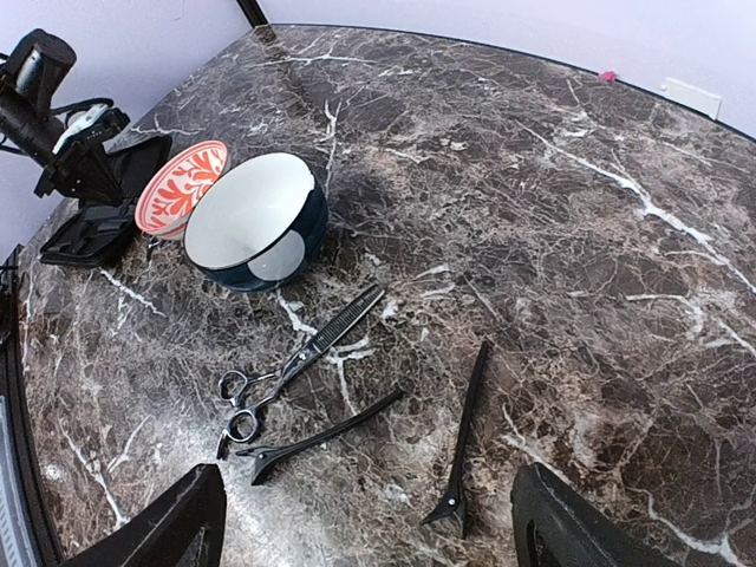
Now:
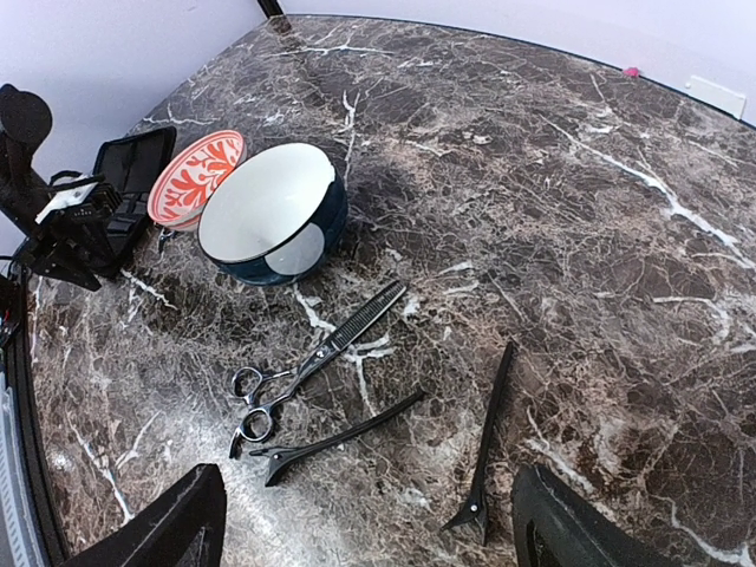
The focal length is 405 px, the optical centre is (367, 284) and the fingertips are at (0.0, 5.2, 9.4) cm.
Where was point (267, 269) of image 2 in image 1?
[251, 276]
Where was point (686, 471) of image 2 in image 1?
[662, 464]
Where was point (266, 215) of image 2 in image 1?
[249, 223]
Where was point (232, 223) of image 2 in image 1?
[216, 232]
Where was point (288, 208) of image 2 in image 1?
[270, 216]
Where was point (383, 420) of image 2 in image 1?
[364, 418]
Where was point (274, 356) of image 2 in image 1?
[259, 359]
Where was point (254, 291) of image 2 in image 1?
[239, 297]
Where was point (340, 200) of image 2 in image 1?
[320, 207]
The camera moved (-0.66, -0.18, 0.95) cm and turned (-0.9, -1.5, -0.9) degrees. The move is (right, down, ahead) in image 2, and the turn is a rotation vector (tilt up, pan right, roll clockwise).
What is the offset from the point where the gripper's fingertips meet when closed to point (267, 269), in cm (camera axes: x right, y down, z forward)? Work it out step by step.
Match in image 1: (251, 276)
Lens distortion: small
Corrected for the turn = (251, 276) rotated by (0.9, 1.5, 0.9) degrees = (263, 268)
Disparity in x = 263 - 267 = -4 px, too small to triangulate
Depth ≈ 26.0 cm
Right of the camera = (x - centre x) × depth / focal length = (267 - 367) × 26.0 / 405 = -6.4 cm
Down from the camera = (y - centre y) × depth / focal length = (269 - 284) × 26.0 / 405 = -1.0 cm
From the fingertips = (right, down, depth) - fingertips = (-6.4, -1.0, 26.0) - (0.0, 5.2, 9.4) = (-6.4, -6.2, 16.6) cm
If I closed now, would that point be between the fingertips? no
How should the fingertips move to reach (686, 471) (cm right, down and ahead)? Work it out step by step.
Match in image 1: (662, 464)
Lens distortion: too large to triangulate
Depth ≈ 15.4 cm
Right of the camera ≈ 17.2 cm
Down from the camera ≈ 10.1 cm
From the fingertips = (right, down, depth) - fingertips = (17.2, 10.1, 15.4) - (0.0, 5.2, 9.4) = (17.2, 4.9, 6.0) cm
If I closed now, would that point be between the fingertips? no
